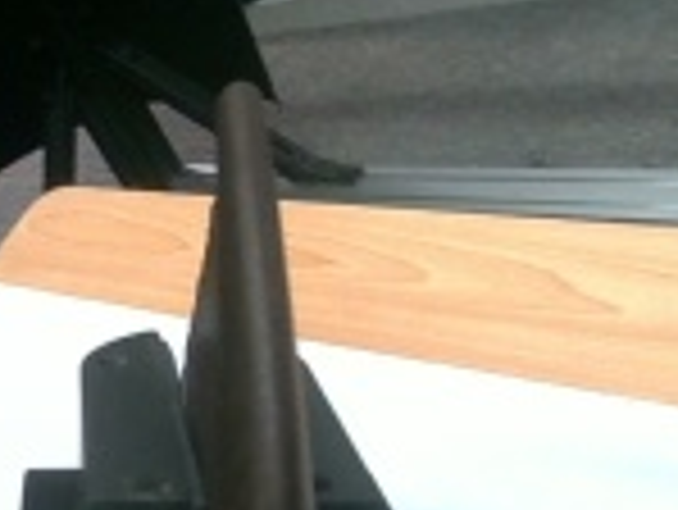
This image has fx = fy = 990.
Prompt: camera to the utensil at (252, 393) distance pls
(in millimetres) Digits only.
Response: 82

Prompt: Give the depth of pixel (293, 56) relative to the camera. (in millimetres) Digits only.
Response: 1779

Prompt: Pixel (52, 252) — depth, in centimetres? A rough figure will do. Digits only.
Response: 59

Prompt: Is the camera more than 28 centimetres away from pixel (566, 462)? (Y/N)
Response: Y.

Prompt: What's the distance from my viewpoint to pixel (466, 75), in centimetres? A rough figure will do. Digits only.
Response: 158

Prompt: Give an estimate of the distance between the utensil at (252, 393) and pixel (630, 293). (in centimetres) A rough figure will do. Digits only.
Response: 37

